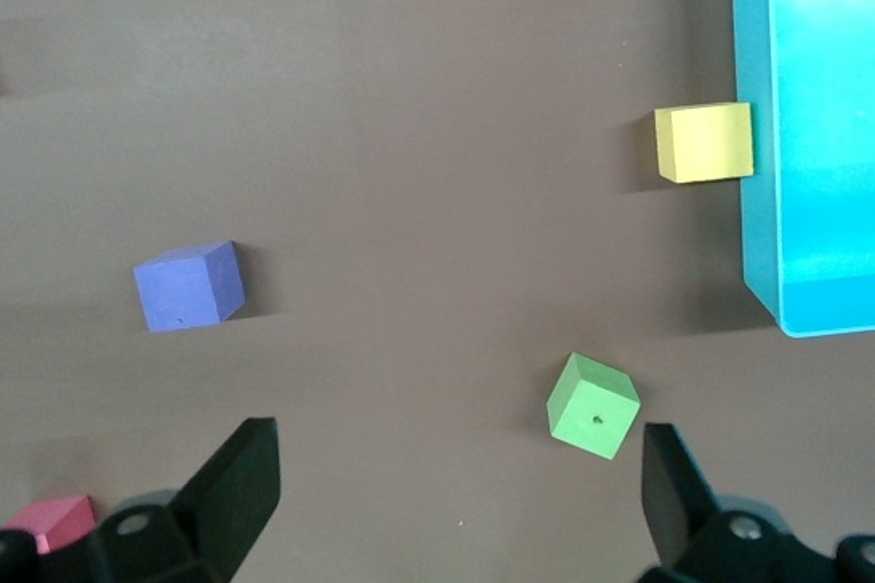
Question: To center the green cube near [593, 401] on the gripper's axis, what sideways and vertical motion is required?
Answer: Move the gripper 9.0 cm right and 15.1 cm down.

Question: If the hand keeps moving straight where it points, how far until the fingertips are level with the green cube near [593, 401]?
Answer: Around 36.4 cm forward.

